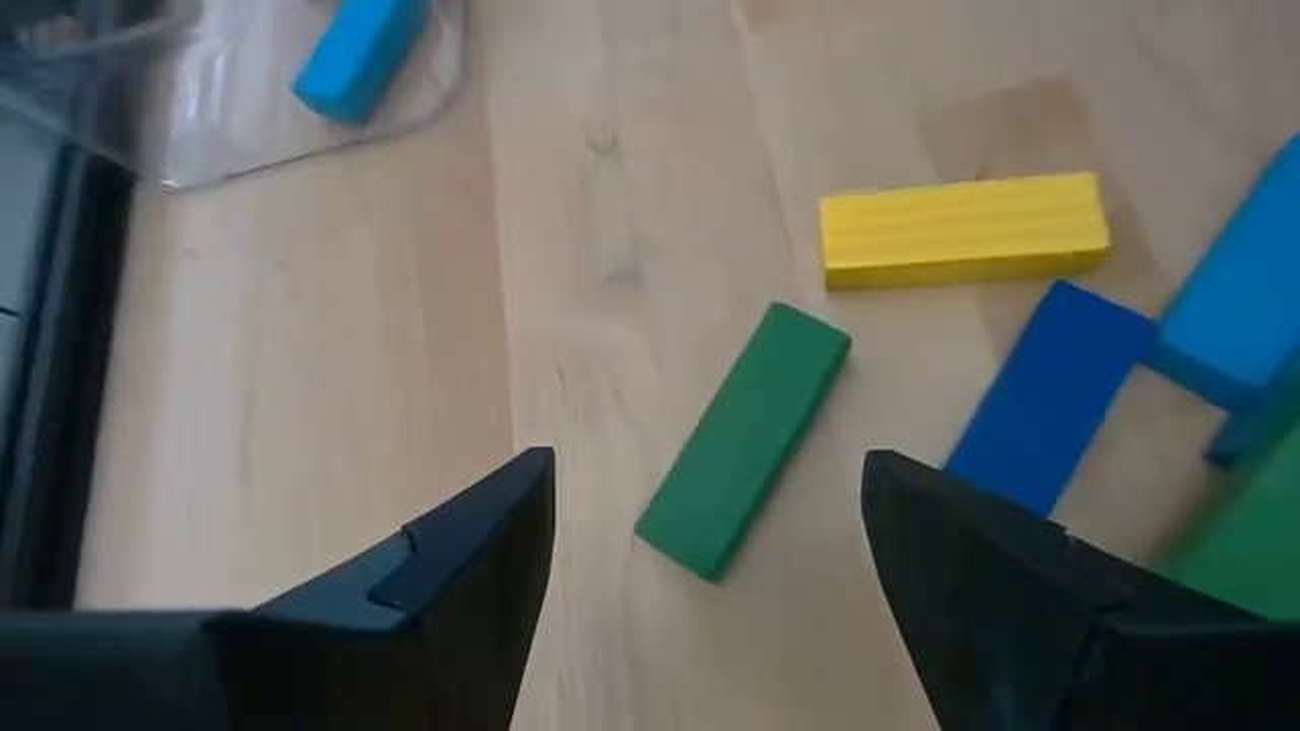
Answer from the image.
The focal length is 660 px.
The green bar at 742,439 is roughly 1.0 inches across.
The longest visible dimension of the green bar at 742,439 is 2.9 inches.
